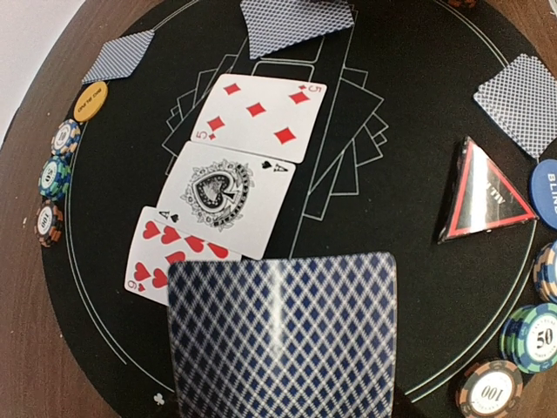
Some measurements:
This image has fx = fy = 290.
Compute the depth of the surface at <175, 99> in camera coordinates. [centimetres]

21.3 cm

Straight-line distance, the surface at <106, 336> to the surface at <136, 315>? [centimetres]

3.7 cm

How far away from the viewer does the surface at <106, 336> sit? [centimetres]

17.9 cm

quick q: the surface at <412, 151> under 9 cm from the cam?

no

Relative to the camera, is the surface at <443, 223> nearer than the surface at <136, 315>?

yes

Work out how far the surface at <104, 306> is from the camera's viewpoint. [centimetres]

18.5 cm

